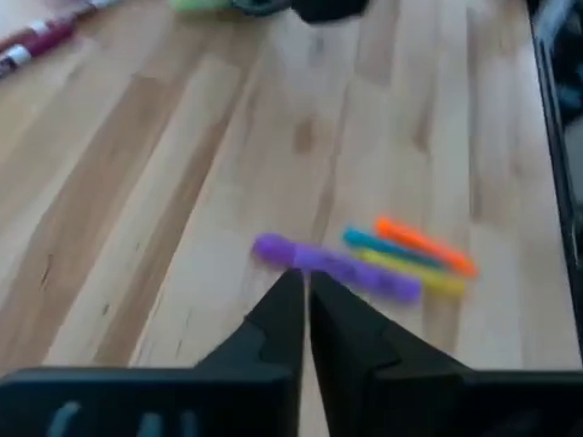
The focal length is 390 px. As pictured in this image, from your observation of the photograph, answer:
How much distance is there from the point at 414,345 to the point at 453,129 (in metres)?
0.372

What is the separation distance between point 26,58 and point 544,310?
45.1 cm

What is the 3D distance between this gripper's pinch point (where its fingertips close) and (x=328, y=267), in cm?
16.3

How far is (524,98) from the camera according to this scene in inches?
17.78

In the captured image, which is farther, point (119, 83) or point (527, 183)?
point (527, 183)

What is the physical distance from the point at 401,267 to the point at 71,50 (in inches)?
12.40

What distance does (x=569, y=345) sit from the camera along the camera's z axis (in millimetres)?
311

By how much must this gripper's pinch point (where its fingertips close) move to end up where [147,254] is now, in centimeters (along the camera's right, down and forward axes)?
(-10.0, 0.3, 14.4)

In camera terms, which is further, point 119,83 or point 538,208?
point 538,208

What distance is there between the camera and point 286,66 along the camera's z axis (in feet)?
1.221

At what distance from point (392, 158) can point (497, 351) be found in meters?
0.174

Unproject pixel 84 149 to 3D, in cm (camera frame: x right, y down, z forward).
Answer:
(-14.9, -4.9, 27.6)

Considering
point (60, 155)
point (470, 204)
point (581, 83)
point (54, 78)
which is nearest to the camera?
point (60, 155)

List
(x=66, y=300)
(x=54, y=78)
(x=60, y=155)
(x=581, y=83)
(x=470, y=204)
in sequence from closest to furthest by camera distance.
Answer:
1. (x=66, y=300)
2. (x=60, y=155)
3. (x=54, y=78)
4. (x=470, y=204)
5. (x=581, y=83)

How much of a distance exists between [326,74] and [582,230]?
26.4cm

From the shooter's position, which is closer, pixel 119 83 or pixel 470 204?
pixel 119 83

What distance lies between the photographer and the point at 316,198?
0.311 metres

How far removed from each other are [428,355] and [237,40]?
369 millimetres

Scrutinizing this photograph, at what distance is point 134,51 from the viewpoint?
33.1 cm

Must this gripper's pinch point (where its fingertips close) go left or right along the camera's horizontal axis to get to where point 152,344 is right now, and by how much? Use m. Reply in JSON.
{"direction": "left", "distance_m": 0.088}

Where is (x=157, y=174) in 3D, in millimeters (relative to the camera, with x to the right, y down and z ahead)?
(-98, -32, 283)

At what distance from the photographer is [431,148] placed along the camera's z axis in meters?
0.372

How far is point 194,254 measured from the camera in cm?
26.3

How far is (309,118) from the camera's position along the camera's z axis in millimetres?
348

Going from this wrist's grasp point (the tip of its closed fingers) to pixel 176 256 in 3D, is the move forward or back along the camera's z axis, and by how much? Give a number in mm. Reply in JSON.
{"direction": "forward", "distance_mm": 149}

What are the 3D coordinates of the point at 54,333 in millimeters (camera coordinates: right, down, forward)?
(-137, 66, 218)

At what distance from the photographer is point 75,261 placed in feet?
0.786
